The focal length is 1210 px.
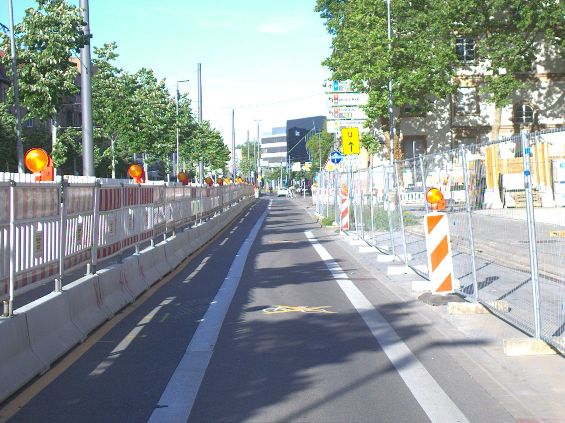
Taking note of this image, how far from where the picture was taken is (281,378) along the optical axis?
32.5 ft

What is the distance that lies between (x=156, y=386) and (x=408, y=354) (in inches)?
114

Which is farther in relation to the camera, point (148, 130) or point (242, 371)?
point (148, 130)

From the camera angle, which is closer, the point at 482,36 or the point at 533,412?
the point at 533,412

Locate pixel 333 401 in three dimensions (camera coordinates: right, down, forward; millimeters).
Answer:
(377, 1386, 8882)

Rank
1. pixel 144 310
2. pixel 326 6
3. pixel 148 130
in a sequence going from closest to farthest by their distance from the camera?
pixel 144 310, pixel 148 130, pixel 326 6

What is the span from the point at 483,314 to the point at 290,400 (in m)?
6.00

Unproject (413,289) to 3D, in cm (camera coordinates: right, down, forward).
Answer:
(201, 119, 1852)

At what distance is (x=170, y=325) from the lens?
524 inches

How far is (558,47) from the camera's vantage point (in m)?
76.0

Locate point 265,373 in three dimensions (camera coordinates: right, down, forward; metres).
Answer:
(-0.14, 1.35, 10.13)

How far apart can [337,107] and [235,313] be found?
36.4 metres

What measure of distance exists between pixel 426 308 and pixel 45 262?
250 inches

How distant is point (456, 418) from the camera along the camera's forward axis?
824 cm

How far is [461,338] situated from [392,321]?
160 cm

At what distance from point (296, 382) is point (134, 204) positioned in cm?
721

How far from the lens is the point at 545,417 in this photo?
27.0ft

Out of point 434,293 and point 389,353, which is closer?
point 389,353

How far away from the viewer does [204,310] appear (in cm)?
1509

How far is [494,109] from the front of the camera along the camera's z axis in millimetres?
76175

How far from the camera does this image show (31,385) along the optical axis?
8950 millimetres

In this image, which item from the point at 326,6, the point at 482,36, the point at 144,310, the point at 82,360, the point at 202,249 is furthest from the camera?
the point at 482,36

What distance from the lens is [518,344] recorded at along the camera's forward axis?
35.9ft
